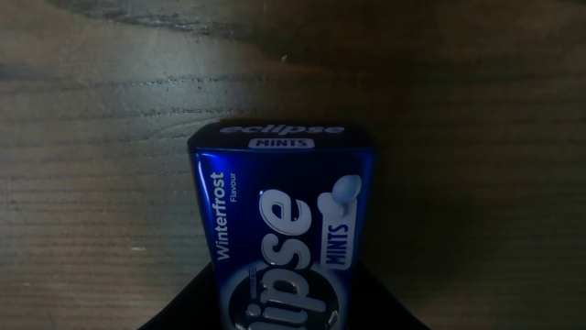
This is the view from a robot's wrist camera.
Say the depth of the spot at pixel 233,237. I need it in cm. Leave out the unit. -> 6.3
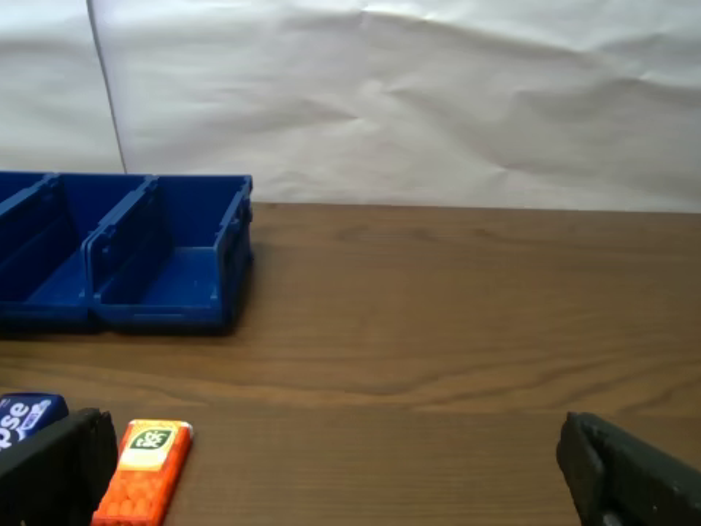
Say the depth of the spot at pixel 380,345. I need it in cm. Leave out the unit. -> 37.9
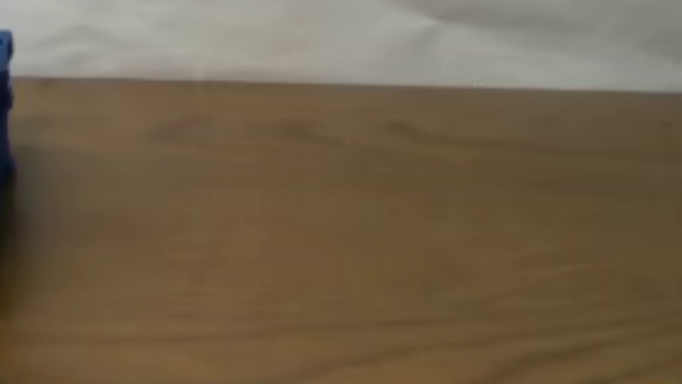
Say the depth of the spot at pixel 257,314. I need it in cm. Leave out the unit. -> 38.2
